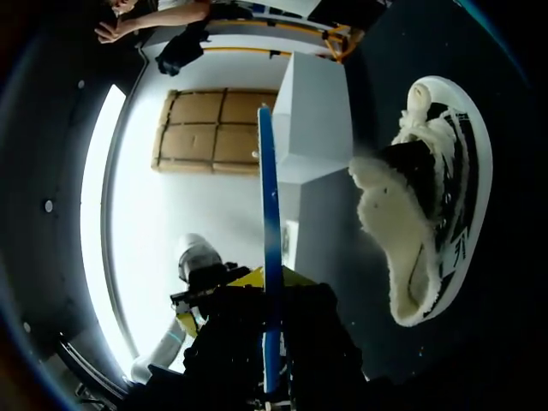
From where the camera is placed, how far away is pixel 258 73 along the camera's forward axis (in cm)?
149.5

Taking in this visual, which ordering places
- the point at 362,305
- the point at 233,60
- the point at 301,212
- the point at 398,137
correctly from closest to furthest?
the point at 398,137, the point at 362,305, the point at 301,212, the point at 233,60

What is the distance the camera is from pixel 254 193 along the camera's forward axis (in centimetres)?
152.2

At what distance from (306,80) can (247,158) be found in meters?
1.107

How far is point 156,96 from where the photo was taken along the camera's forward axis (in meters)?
1.440

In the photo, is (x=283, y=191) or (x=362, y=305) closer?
(x=362, y=305)

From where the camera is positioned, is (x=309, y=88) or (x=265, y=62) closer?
(x=309, y=88)

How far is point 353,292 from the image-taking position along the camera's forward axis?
0.959 feet

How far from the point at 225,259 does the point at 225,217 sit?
0.381 m

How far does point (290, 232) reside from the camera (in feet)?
4.579

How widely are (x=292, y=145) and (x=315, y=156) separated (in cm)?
4.9

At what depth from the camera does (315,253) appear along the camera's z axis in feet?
1.683

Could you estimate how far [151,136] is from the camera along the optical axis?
143.4 cm

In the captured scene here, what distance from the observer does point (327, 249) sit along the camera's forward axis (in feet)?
1.431

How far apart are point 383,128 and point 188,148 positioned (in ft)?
4.835

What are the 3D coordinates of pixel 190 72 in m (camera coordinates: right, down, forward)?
(-0.916, -1.441, 1.462)

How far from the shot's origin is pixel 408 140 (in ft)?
0.358

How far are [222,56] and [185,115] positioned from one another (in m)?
0.873

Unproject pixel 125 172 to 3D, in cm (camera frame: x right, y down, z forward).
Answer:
(-153.7, -31.3, 139.9)

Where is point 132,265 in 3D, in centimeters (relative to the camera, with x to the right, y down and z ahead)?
(-146.4, 65.7, 137.1)

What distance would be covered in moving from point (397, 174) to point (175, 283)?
186.5cm

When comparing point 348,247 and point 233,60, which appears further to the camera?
point 233,60

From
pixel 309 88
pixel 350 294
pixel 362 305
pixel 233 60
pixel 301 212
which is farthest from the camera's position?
pixel 233 60
